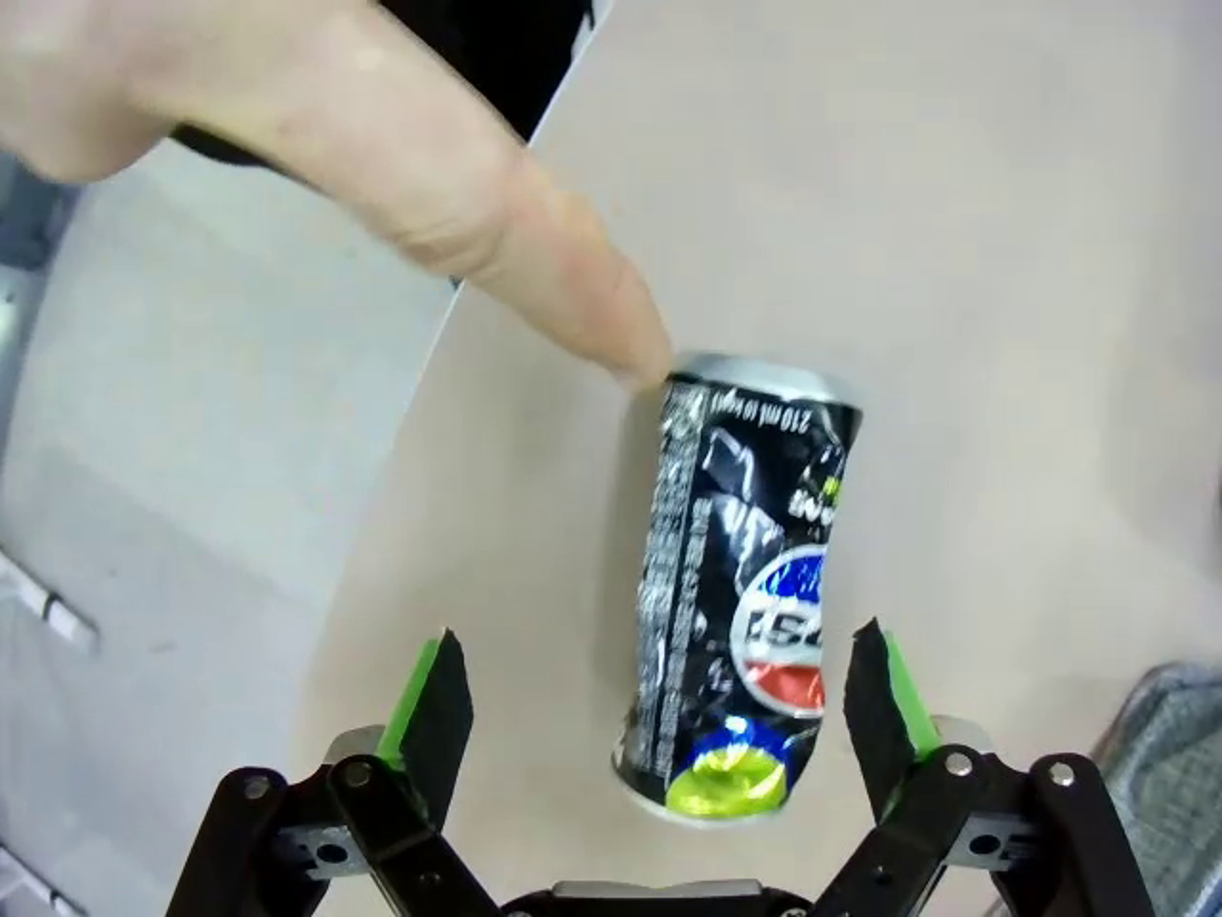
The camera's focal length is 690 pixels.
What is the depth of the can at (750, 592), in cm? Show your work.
Real size ≈ 4.4 cm
Endpoints: (640, 578), (824, 603)
Size in pixels = √((824 − 640)² + (603 − 578)²) = 186 px
Depth = focal length × real size ÷ size in pixels = 690 × 4.4 ÷ 186 = 16.3 cm
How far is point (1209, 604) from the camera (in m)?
0.20
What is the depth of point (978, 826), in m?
0.08
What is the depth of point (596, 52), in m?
0.18
